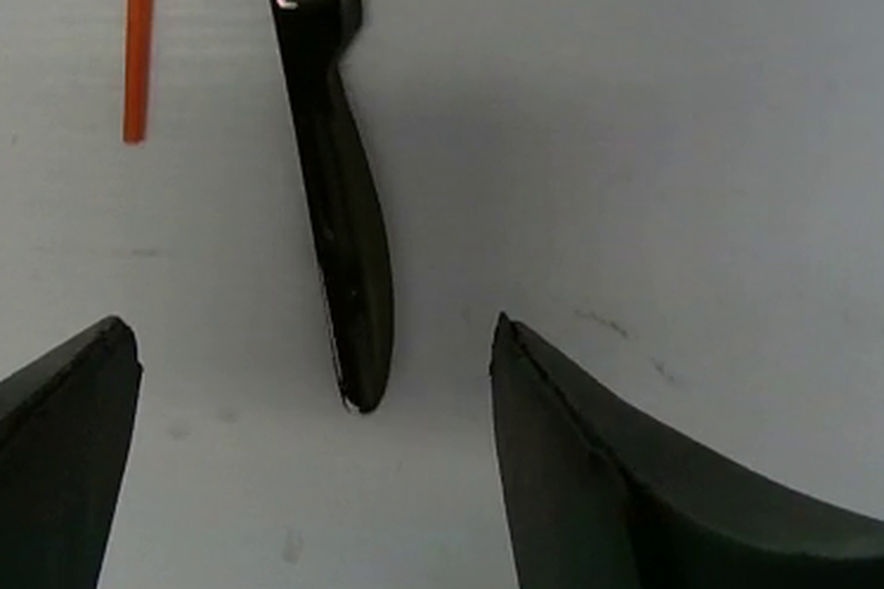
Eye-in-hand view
From fingertips to the black serrated knife at (x=317, y=29), what's the distance? Answer: around 7.7 cm
